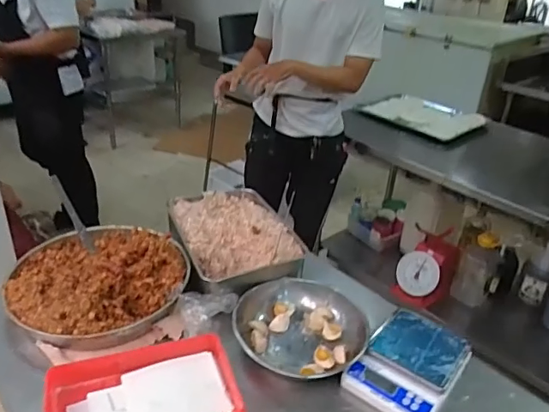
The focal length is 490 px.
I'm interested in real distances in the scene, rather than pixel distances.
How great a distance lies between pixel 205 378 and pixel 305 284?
278mm

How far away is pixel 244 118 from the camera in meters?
2.898

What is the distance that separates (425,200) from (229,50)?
1314 mm

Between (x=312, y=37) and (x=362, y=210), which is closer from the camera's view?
(x=312, y=37)

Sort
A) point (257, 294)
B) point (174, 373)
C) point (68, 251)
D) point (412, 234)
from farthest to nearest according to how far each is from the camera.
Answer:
1. point (412, 234)
2. point (68, 251)
3. point (257, 294)
4. point (174, 373)

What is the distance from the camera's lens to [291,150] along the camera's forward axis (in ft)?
6.227

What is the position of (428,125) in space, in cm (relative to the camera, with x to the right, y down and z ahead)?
(68.0, -35.5, 219.3)

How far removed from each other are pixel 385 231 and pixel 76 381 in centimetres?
184.1

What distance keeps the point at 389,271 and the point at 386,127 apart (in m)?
0.692

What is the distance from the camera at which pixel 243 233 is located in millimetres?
1128

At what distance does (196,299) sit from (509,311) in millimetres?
1822

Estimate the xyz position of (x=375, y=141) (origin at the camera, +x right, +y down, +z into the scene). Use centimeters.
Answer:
(48.0, -30.9, 235.6)

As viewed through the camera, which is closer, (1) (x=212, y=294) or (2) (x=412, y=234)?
(1) (x=212, y=294)

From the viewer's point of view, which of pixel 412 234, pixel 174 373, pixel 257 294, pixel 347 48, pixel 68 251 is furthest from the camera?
pixel 412 234

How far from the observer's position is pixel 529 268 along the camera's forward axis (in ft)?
7.019

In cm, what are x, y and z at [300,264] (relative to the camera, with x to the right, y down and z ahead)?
(5.5, 12.5, 104.8)

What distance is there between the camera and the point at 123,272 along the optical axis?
98.9 centimetres

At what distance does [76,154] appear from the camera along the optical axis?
2.552 m

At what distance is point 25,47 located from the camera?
2036mm

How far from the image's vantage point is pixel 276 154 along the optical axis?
1880 millimetres

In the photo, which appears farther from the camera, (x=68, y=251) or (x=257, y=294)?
(x=68, y=251)

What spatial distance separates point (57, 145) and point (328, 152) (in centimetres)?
137.7

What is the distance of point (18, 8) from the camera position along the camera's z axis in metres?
2.050
